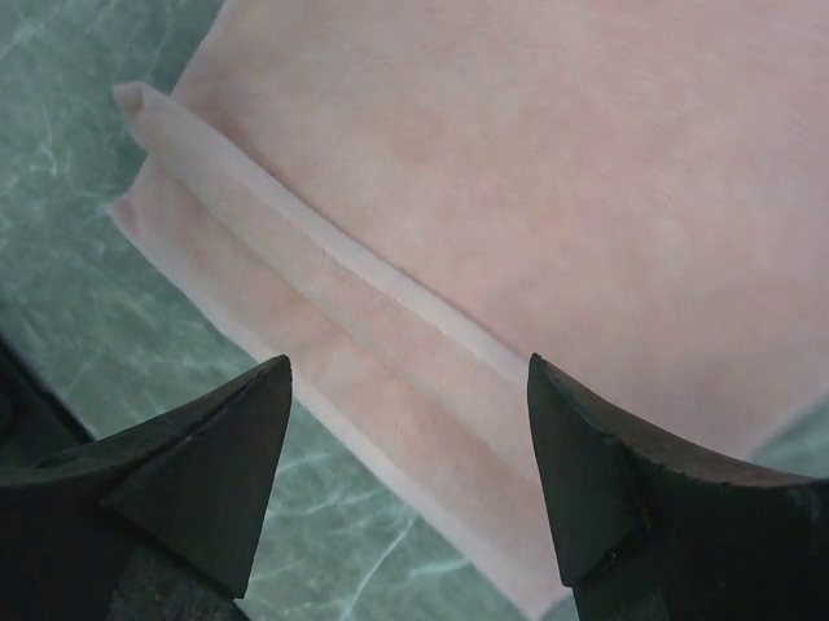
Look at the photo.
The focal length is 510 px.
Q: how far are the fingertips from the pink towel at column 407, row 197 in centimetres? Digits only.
13.5
